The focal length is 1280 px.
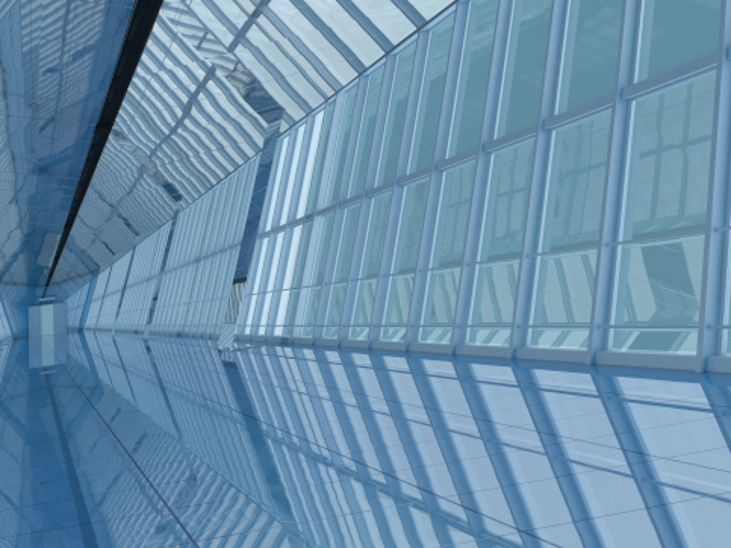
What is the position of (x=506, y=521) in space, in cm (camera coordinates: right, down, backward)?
(51, 83, -513)

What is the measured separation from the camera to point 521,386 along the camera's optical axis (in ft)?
34.1

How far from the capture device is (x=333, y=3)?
589 inches

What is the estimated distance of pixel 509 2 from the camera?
1585 cm

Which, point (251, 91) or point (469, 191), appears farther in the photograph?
point (469, 191)

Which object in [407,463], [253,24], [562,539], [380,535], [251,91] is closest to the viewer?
[562,539]

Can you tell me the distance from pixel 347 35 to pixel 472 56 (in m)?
17.4

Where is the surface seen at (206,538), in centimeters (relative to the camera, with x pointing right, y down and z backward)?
(-61, 96, -565)

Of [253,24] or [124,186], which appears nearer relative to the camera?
[253,24]

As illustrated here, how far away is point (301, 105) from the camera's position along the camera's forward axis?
25.9 m

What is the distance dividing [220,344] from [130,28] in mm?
14051

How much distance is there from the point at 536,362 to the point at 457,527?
7594 millimetres

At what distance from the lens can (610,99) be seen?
39.6ft

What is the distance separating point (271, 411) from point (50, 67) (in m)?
6.23

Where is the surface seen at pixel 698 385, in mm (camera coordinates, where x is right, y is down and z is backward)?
(2141, 671, -8853)

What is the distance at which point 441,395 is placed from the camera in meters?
10.5

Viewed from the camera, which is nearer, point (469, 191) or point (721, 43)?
point (721, 43)

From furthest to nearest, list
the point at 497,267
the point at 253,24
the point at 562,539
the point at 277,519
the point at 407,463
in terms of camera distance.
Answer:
the point at 497,267 → the point at 253,24 → the point at 407,463 → the point at 277,519 → the point at 562,539

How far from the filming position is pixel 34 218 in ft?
128

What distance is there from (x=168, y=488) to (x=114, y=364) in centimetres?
1910

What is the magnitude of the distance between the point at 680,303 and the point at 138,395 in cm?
2184

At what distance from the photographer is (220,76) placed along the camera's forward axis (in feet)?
59.8

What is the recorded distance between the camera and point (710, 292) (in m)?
9.75
